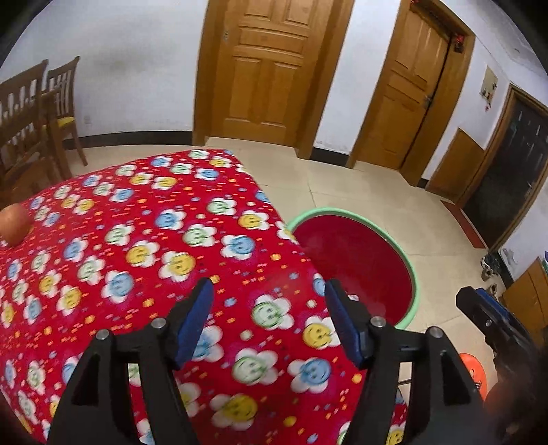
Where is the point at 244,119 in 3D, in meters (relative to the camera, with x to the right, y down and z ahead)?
(-0.233, -0.916, 1.629)

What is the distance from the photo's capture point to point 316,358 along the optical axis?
0.163 metres

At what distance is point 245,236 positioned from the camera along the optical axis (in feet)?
0.831

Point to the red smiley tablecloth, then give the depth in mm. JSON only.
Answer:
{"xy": [137, 246], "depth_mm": 211}

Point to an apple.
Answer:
(14, 224)

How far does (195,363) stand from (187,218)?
176mm

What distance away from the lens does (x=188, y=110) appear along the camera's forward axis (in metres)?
1.344

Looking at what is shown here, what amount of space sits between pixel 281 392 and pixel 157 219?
0.242m

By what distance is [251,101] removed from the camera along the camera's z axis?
59.72 inches

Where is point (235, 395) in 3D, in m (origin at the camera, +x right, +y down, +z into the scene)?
(-0.029, 0.137, 0.129)

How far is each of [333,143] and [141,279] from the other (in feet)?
5.729

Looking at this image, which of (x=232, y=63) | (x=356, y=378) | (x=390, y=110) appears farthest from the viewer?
(x=390, y=110)

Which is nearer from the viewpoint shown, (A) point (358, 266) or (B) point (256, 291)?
(B) point (256, 291)

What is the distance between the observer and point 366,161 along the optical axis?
2.000m

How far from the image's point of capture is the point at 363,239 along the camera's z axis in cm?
38.5

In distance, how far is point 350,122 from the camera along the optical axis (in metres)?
1.475

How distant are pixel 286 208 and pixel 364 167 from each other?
3.885 ft

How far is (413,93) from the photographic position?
1.412 metres

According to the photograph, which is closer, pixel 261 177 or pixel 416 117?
pixel 261 177
